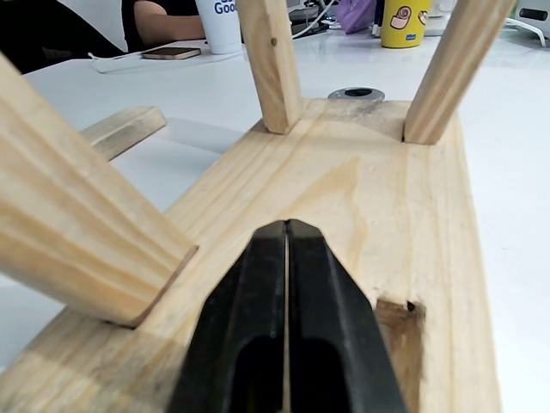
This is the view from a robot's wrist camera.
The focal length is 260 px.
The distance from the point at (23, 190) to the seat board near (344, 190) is 120 mm.
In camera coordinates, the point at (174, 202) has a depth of 143 mm.
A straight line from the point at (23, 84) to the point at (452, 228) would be 149 mm long.
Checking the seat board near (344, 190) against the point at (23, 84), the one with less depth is the point at (23, 84).
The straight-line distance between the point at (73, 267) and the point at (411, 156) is 163 mm.
